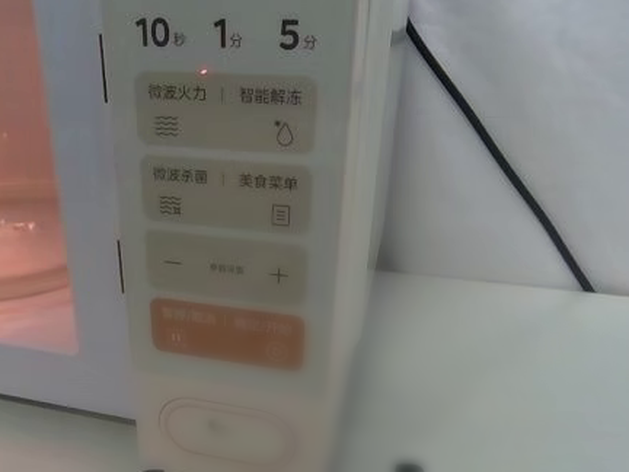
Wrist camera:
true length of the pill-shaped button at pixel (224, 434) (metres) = 0.057
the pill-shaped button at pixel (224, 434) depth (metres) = 0.234
